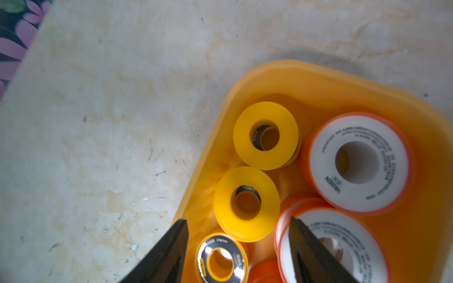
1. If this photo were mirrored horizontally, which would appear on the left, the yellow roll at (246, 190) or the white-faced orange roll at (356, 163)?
the white-faced orange roll
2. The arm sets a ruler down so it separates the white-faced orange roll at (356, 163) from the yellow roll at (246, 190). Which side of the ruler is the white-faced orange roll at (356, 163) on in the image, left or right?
right
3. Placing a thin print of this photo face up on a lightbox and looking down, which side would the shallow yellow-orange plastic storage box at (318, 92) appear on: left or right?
right
